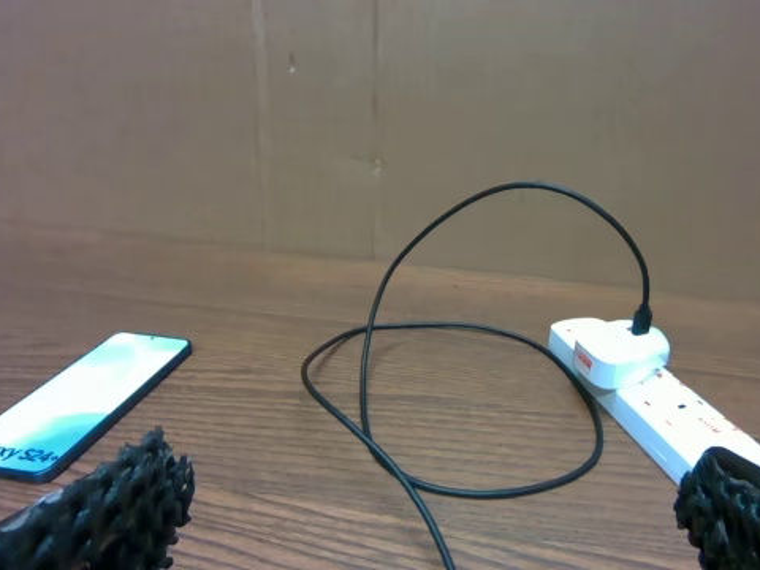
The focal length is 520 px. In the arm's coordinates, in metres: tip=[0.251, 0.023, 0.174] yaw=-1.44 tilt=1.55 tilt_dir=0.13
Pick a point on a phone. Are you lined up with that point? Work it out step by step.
Phone: pixel (24, 448)
Where the gripper would land, going straight down: below the picture
Gap right in the picture ≈ -0.265 m
Gap up in the picture ≈ 0.176 m
Picture right, in the arm's axes = (cos(yaw), sin(yaw)) = (cos(-1.44), sin(-1.44)) = (0.130, -0.991)
Picture up, in the arm's axes = (-sin(yaw), cos(yaw)) = (0.991, 0.130)
Move = gap right · picture right + gap up · picture up = -0.265 · (0.130, -0.991) + 0.176 · (0.991, 0.130) = (0.140, 0.285) m
Goal = tip + move = (0.251, 0.023) + (0.140, 0.285) = (0.391, 0.308) m
Length of the move = √(0.140² + 0.285²) = 0.318 m
Lined up (within 0.02 m)? 0.318 ≥ 0.02, so no
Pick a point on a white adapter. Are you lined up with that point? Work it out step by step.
White adapter: pixel (675, 425)
Where the gripper would land, going straight down: below the picture
Gap right in the picture ≈ 0.166 m
Gap up in the picture ≈ 0.208 m
Picture right, in the arm's axes = (cos(yaw), sin(yaw)) = (cos(-1.44), sin(-1.44)) = (0.130, -0.991)
Picture up, in the arm's axes = (-sin(yaw), cos(yaw)) = (0.991, 0.130)
Move = gap right · picture right + gap up · picture up = 0.166 · (0.130, -0.991) + 0.208 · (0.991, 0.130) = (0.228, -0.137) m
Goal = tip + move = (0.251, 0.023) + (0.228, -0.137) = (0.479, -0.114) m
Length of the move = √(0.228² + (-0.137)²) = 0.266 m
Lined up (within 0.02 m)? 0.266 ≥ 0.02, so no
